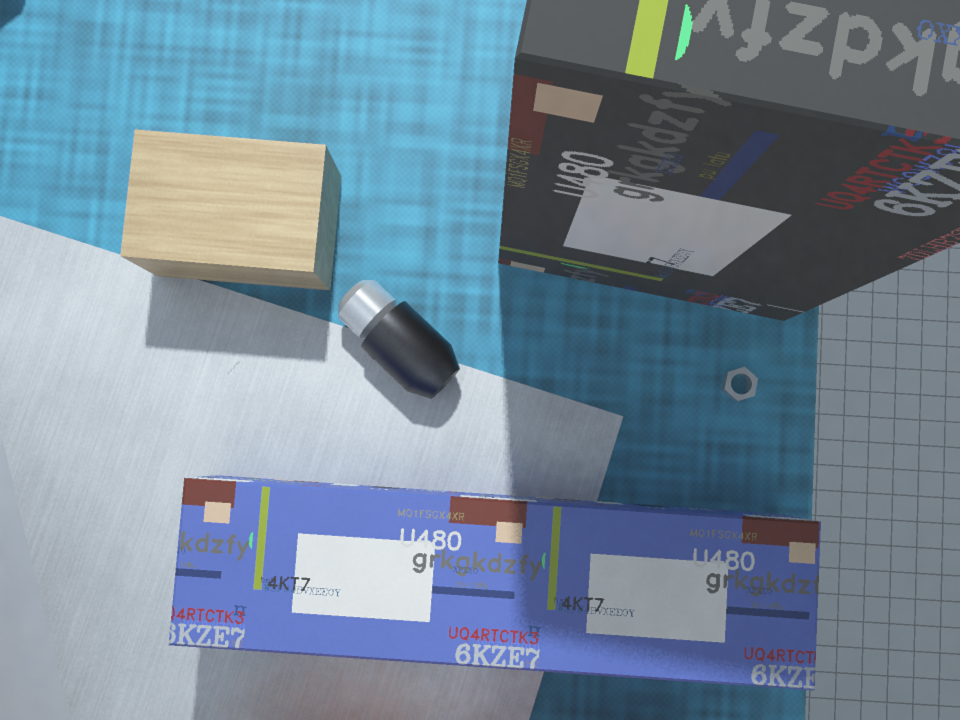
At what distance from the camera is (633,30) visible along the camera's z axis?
16.3 centimetres

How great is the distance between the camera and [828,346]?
1193 mm

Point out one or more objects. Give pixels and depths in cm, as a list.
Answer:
- box (497, 581): 29.2 cm
- block (232, 209): 30.5 cm

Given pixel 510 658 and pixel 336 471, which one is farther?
pixel 336 471

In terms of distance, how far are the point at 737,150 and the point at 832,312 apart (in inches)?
42.23

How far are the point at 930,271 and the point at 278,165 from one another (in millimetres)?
1063

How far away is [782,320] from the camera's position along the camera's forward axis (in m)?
0.336

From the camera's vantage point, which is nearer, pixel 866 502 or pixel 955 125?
pixel 955 125

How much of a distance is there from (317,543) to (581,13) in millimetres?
177

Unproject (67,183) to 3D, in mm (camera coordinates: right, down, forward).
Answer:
(-134, -57, 342)

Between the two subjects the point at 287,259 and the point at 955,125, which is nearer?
the point at 955,125

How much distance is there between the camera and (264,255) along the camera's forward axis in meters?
0.304

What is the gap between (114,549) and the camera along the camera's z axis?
0.330 m

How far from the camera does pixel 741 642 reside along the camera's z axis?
11.42 inches

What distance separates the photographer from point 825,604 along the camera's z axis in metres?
1.168

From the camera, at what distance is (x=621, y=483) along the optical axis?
333 millimetres

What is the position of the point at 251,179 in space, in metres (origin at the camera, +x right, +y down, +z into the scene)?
(-0.066, -0.052, 0.306)

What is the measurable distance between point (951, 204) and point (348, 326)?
185mm
